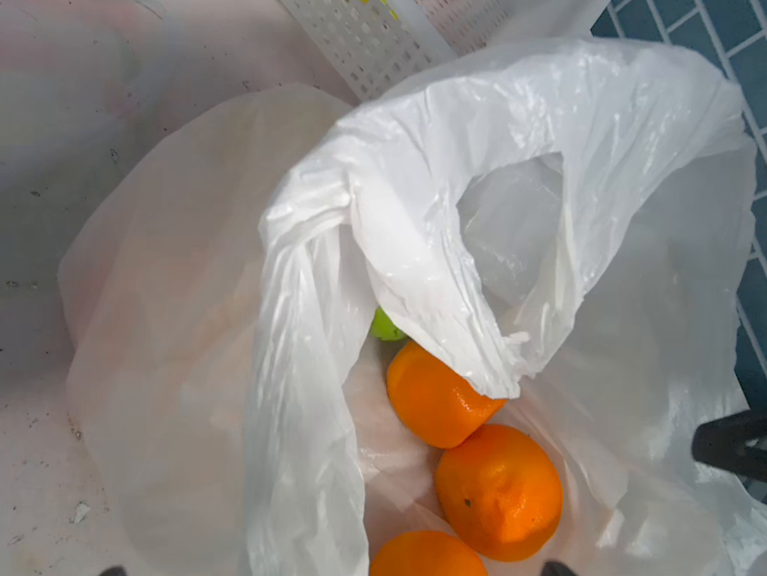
forward distance from fingertips along the approach axis to the white perforated basket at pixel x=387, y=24: 0.280 metres
the white perforated basket lateral position vs fingertips: Right by 0.035 metres
vertical error from the tool axis to the white perforated basket, wrist view: Up by 0.102 metres
